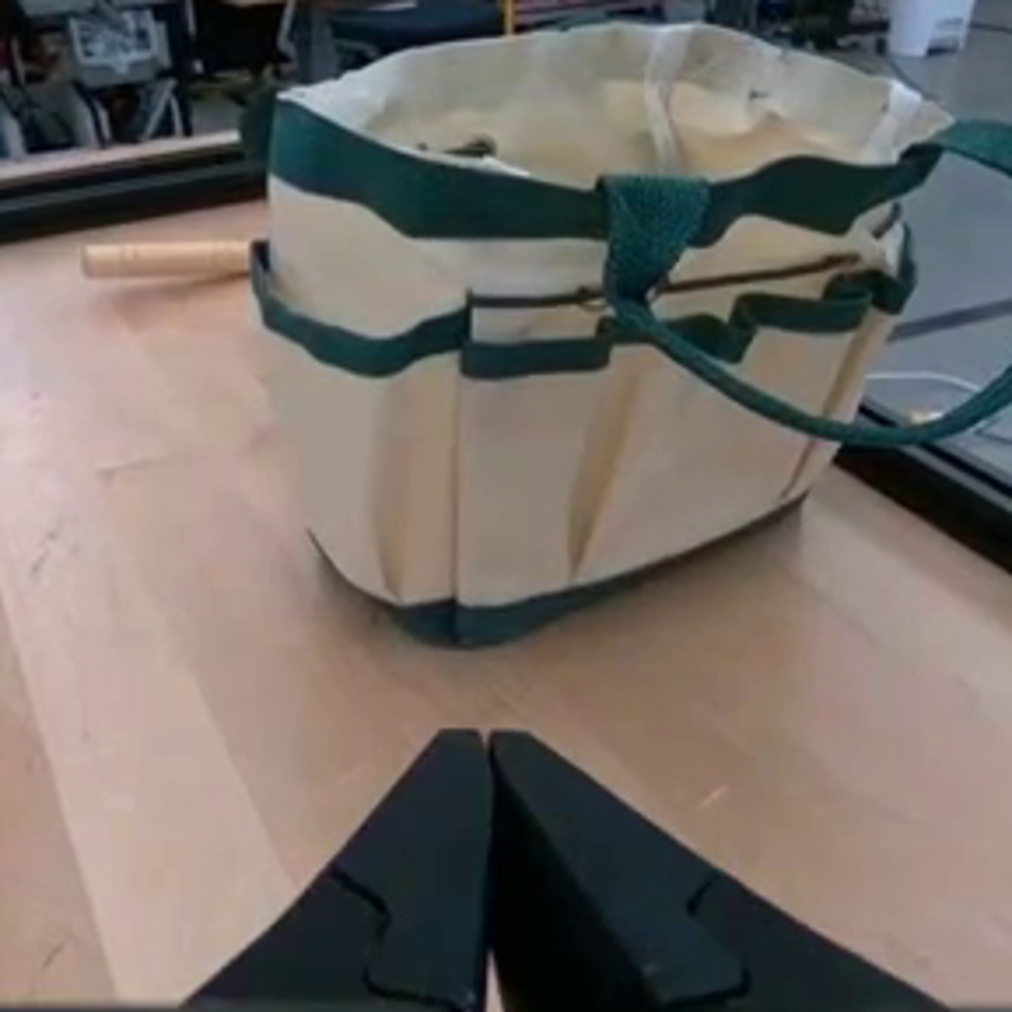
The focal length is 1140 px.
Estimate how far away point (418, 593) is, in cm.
31.8
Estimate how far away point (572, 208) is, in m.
0.25
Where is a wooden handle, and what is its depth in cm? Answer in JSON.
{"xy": [145, 257], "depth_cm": 60.4}
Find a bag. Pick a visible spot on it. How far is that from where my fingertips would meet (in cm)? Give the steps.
Where the fingertips would meet: pixel (474, 773), depth ≈ 10.9 cm
Bag: pixel (583, 264), depth ≈ 26.0 cm
Forward = object depth − fingertip depth = 26.0 − 10.9 = 15.1 cm
Right of the fingertips ≈ 4.0 cm
Down from the fingertips ≈ -9.1 cm
Total distance = √(forward² + right² + down²) = √(15.1² + 4.0² + (-9.1)²) = 18.1 cm
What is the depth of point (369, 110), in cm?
33.0
